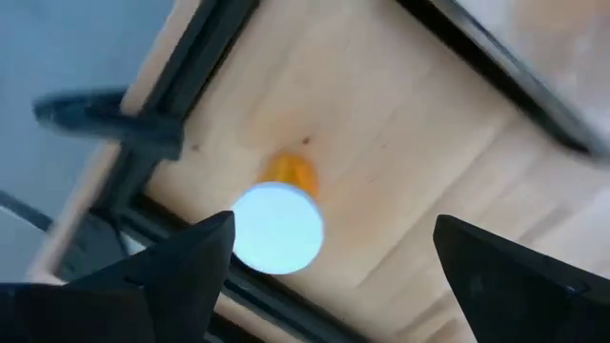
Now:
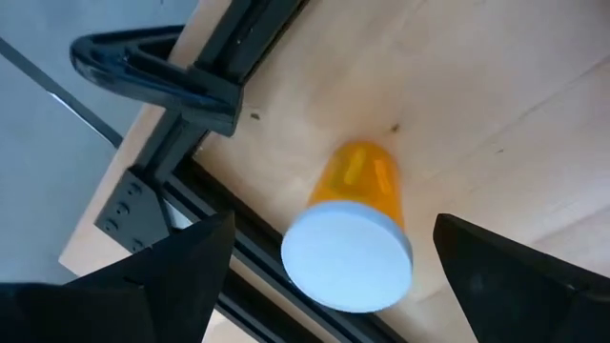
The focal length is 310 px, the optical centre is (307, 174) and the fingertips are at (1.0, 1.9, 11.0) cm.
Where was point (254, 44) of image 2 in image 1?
[189, 90]
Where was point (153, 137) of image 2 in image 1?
[108, 174]
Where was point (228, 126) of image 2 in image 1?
[175, 151]
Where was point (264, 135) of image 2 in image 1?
[204, 162]
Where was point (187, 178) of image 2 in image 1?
[141, 209]
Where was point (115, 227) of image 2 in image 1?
[71, 269]
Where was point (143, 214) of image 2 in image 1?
[100, 249]
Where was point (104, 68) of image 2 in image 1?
[66, 117]
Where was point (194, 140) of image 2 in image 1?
[145, 172]
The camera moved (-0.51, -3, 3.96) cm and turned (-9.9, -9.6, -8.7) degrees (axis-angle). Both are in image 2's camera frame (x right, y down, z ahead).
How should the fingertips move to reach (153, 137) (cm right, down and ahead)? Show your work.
Same point in image 1: (108, 174)
Lens distortion: small
With the camera's turn undone = (108, 174) rotated by (9.9, 9.6, 8.7) degrees = (177, 98)
Disparity in y = 98 - 137 = -39 px
Pixels from centre = 98 - 174 = -76 px
Depth = (focal length × move down - pixels from centre × move ahead) / disparity = (310 × (-3) - (-76) × 3.96) / (-39) = (-930 - (-300.96)) / (-39) = -629.04 / (-39) = 16.1 cm
Right of the camera = (x - centre x) × depth / focal length = (153 - 307) × 16.1 / 310 = -8.0 cm
Down from the camera = (y - centre y) × depth / focal length = (137 - 174) × 16.1 / 310 = -1.9 cm
From the fingertips = (right, down, depth) - fingertips = (-8.0, -1.9, 16.1) - (1.0, 1.9, 11.0) = (-9.0, -3.8, 5.1) cm
If I closed now, would that point be between the fingertips? no
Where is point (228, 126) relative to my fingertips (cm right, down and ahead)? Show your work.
Same point in image 1: (175, 151)
Lens distortion: small
With the camera's turn undone = (175, 151) rotated by (9.9, 9.6, 8.7) degrees = (238, 83)
Disparity in y = 83 - 126 = -43 px
Pixels from centre = 83 - 174 = -91 px
Depth = (focal length × move down - pixels from centre × move ahead) / disparity = (310 × (-3) - (-91) × 3.96) / (-43) = (-930 - (-360.36)) / (-43) = -569.64 / (-43) = 13.2 cm
Right of the camera = (x - centre x) × depth / focal length = (228 - 307) × 13.2 / 310 = -3.4 cm
Down from the camera = (y - centre y) × depth / focal length = (126 - 174) × 13.2 / 310 = -2.0 cm
From the fingertips = (right, down, depth) - fingertips = (-3.4, -2.0, 13.2) - (1.0, 1.9, 11.0) = (-4.4, -3.9, 2.2) cm
If I closed now, would that point be between the fingertips? no
